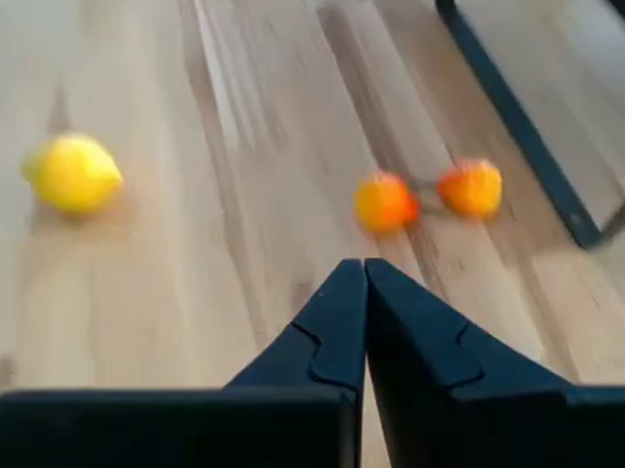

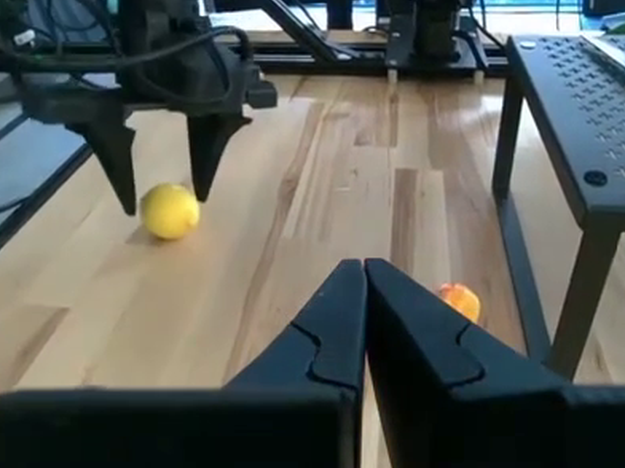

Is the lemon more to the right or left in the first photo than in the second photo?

left

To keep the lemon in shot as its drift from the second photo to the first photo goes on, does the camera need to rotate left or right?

left

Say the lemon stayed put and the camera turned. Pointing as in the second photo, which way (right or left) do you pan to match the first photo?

right

